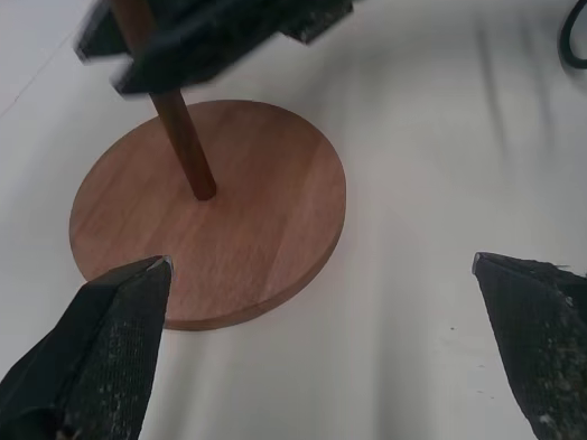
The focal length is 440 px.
> With the surface at (509, 346) as zero, what's the depth of the surface at (384, 308) (millimetres)? Leave out the unit.
105
> Tell me how far into the scene the surface at (375, 348) sits, measured from the camera. In millimetres, please. Leave out the unit.
182
> What's the as-the-crow-flies distance from the surface at (384, 308) to the surface at (509, 346) (millimetres)? Leave out the unit.
106
> Do you think the surface at (44, 103) or the surface at (141, 178) is closer to the camera?
surface at (141, 178)
> How far into the scene is the surface at (122, 222), counting from the camera (millimetres)? Leave out the unit.
221
